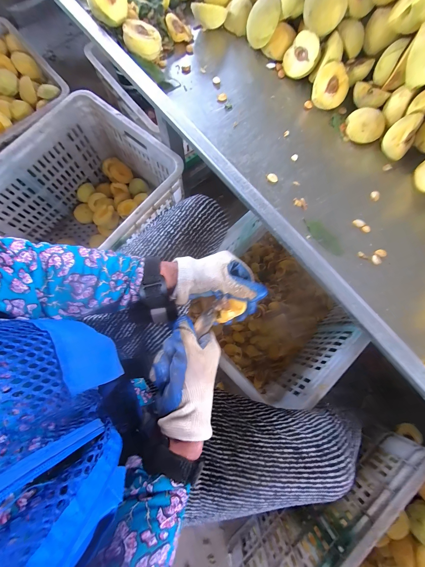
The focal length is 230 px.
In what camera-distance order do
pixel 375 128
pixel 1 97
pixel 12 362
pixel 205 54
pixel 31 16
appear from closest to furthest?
pixel 12 362 → pixel 375 128 → pixel 205 54 → pixel 1 97 → pixel 31 16

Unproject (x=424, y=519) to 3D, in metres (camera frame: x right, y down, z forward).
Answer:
(0.405, 0.449, 0.444)

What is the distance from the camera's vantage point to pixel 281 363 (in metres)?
0.628

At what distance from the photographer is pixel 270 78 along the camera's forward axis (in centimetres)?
45.3

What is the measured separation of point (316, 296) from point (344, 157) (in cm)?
41.1

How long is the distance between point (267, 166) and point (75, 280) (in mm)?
349

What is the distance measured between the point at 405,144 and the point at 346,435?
1.609ft

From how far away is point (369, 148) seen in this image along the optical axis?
43.1cm

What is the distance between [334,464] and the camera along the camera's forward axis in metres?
0.310

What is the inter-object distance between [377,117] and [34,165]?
76.5 centimetres

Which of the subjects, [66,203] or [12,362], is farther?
[66,203]

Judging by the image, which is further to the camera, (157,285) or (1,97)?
(1,97)

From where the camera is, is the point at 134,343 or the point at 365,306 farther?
the point at 134,343

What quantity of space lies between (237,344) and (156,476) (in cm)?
40.4

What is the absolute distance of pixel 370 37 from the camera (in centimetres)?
39.6

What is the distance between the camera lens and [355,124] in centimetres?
41.0

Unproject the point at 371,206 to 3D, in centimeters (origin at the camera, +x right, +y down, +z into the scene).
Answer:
(26.7, -12.9, 39.2)

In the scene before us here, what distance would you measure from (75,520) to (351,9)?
0.726 m

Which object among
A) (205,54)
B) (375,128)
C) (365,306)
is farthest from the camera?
(205,54)

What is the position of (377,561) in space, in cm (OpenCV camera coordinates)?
(35.3, 59.6, 50.0)

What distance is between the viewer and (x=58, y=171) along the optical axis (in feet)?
2.164

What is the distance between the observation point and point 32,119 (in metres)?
0.557

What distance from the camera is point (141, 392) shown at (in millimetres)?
361
